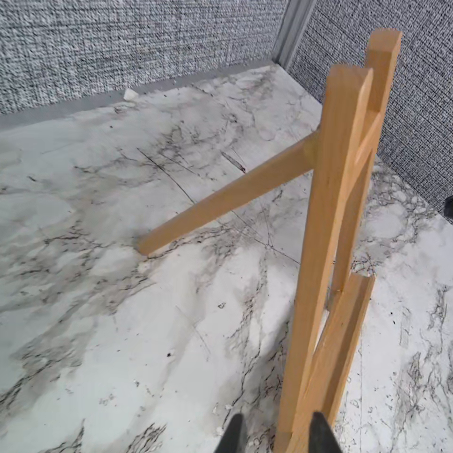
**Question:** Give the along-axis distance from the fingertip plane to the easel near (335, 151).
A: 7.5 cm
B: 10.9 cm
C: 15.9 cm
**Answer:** A

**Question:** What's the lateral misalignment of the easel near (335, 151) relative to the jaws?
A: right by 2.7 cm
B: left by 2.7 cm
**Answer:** A

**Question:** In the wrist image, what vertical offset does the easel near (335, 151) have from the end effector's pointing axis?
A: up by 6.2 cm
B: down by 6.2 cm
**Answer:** A

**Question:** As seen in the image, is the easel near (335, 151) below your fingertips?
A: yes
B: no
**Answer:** B

